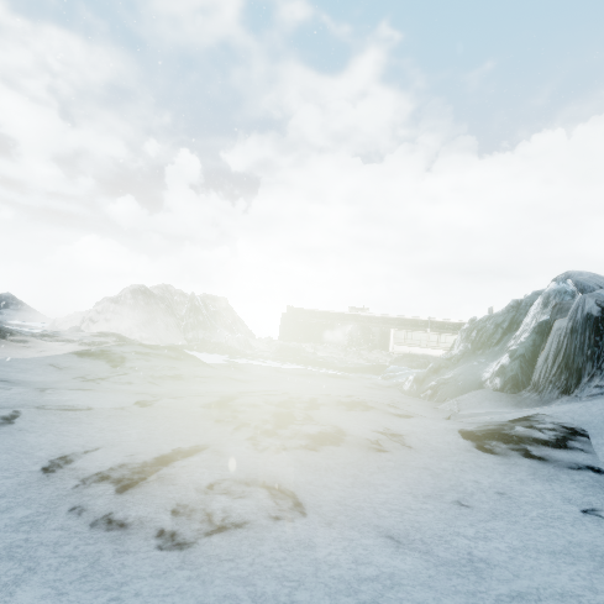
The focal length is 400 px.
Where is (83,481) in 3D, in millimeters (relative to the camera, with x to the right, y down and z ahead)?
(-1888, 1556, 3292)

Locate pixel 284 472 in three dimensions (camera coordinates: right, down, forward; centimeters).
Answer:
(-18, 170, 386)

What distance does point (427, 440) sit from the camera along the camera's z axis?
5.71m

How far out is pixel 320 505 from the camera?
10.7 feet

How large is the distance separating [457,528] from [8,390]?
22.9ft

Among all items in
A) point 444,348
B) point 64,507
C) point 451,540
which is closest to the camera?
point 64,507

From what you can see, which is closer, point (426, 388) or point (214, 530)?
point (214, 530)

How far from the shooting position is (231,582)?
2.17 meters

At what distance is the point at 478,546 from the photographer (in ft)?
9.70

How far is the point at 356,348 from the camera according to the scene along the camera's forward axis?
4636 centimetres

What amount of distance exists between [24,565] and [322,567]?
5.66 ft

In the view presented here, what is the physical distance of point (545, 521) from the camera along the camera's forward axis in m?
3.49

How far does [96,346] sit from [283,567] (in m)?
13.9

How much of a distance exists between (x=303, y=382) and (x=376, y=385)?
2.90 m

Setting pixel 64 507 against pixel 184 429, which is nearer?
pixel 64 507

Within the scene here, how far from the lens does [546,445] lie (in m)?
5.55

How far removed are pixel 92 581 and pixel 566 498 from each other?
4.29m

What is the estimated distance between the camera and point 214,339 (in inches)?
1465

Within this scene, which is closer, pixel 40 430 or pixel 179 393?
pixel 40 430

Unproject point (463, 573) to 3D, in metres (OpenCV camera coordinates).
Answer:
(1.02, 1.74, 2.54)

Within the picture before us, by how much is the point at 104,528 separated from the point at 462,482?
3.53m

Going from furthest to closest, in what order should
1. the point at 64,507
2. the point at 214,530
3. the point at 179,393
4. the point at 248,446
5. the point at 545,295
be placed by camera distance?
1. the point at 545,295
2. the point at 179,393
3. the point at 248,446
4. the point at 64,507
5. the point at 214,530

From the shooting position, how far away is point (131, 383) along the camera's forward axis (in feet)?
29.4
